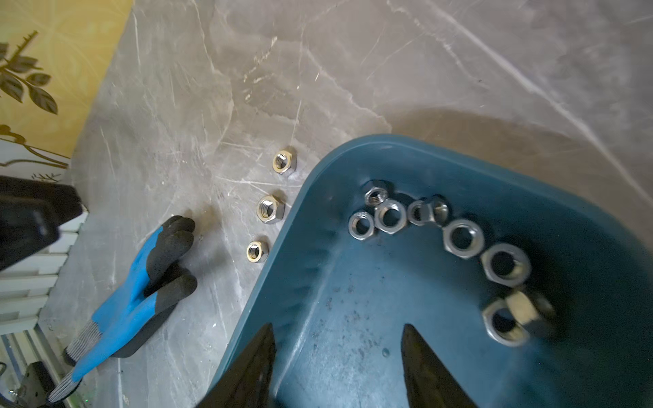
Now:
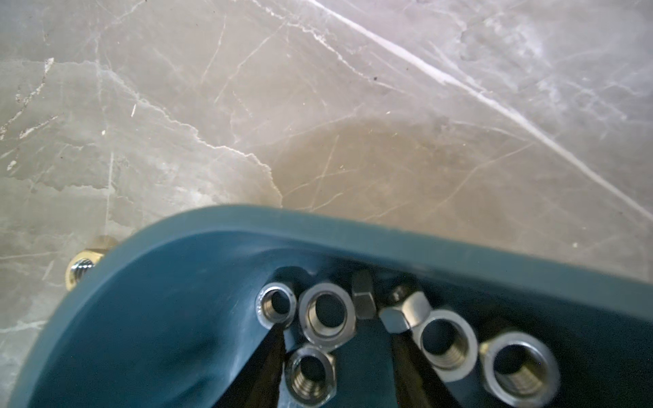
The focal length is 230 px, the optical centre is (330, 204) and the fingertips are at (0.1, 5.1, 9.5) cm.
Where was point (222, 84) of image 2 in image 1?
[373, 68]
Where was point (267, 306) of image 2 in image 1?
[374, 200]
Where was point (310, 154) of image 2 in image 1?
[419, 123]
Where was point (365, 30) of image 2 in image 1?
[482, 44]
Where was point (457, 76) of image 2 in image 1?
[545, 88]
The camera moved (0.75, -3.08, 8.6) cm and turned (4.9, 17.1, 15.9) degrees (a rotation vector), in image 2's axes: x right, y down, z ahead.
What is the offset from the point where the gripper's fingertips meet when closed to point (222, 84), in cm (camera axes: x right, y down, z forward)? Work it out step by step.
Same point in image 1: (373, 68)
Lens distortion: small, but non-square pixels can throw off triangulation
Estimated depth ≈ 13.6 cm
Right of the camera ≈ -6.4 cm
Down from the camera ≈ -6.7 cm
Offset = (right, down, depth) - fingertips = (-6.4, -6.7, 13.6) - (0.1, 5.1, 9.5) = (-6.5, -11.8, 4.1) cm
Between the fingers? no
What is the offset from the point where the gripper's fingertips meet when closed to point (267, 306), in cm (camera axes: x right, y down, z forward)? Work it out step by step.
Same point in image 1: (374, 200)
Lens distortion: small, but non-square pixels can throw off triangulation
Estimated depth ≈ 9.8 cm
Right of the camera ≈ -2.7 cm
Down from the camera ≈ 4.1 cm
Offset = (right, down, depth) - fingertips = (-2.7, 4.1, 9.8) - (0.1, 5.1, 9.5) = (-2.8, -1.0, 0.3) cm
Between the fingers? maybe
